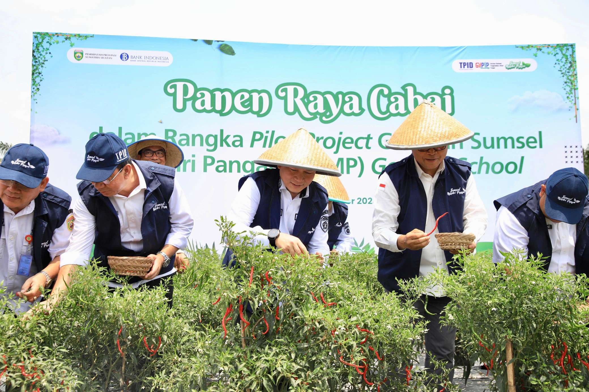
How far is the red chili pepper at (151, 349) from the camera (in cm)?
206.6
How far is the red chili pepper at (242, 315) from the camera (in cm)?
180.6
